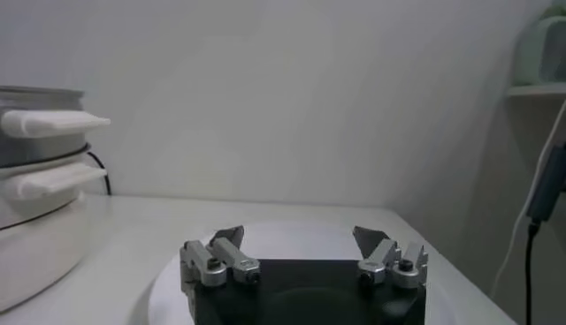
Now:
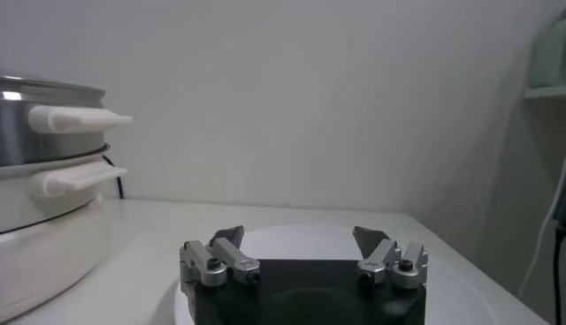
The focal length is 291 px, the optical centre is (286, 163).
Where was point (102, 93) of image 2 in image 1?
[79, 95]
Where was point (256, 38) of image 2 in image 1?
[241, 35]
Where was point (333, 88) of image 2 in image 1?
[318, 86]
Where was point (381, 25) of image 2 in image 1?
[366, 23]
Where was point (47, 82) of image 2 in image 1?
[20, 87]
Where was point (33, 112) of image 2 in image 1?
[5, 118]
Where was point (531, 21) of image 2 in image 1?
[515, 20]
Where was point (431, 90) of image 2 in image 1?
[415, 88]
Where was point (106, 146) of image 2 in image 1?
[87, 146]
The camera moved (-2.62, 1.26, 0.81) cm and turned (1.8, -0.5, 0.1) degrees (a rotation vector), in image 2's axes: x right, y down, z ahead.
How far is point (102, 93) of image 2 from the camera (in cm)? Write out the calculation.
Match in image 1: (79, 95)
Lens distortion: small
Without the rotation = (79, 95) rotated by (-1.8, 0.5, -0.1) degrees = (84, 105)
Disparity in x = 84 - 102 = -18 px
Pixels from centre = 84 - 286 = -202 px
Depth = (focal length * move right - pixels from centre * move ahead) / disparity = (291 * (-2.62) - (-202) * 0.81) / (-18) = (-762.42 - (-163.62)) / (-18) = -598.8 / (-18) = 33.3 cm
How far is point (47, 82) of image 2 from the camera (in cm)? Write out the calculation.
Match in image 1: (20, 87)
Lens distortion: small
Without the rotation = (20, 87) rotated by (-1.8, 0.5, -0.1) degrees = (26, 98)
Disparity in x = 26 - 47 = -21 px
Pixels from centre = 26 - 286 = -260 px
Depth = (focal length * move right - pixels from centre * move ahead) / disparity = (291 * (-2.62) - (-260) * 0.81) / (-21) = (-762.42 - (-210.6)) / (-21) = -551.82 / (-21) = 26.3 cm
